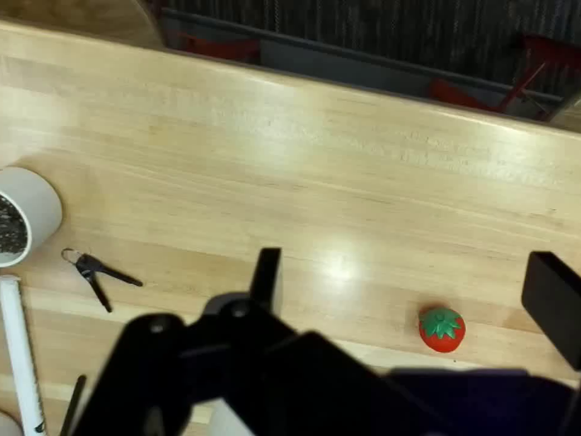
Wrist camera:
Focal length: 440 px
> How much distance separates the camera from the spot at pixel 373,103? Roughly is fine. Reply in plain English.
I'd say 38 centimeters.
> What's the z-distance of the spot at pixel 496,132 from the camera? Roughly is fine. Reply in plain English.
The camera is 38 centimeters from the spot at pixel 496,132.
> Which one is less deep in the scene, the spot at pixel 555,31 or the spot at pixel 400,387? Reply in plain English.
The nearer one is the spot at pixel 400,387.
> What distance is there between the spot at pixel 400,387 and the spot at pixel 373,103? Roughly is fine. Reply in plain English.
About 33 centimeters, straight-line.
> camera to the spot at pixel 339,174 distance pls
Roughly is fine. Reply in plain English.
Around 41 centimeters.
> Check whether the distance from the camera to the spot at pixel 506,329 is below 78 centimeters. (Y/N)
Y
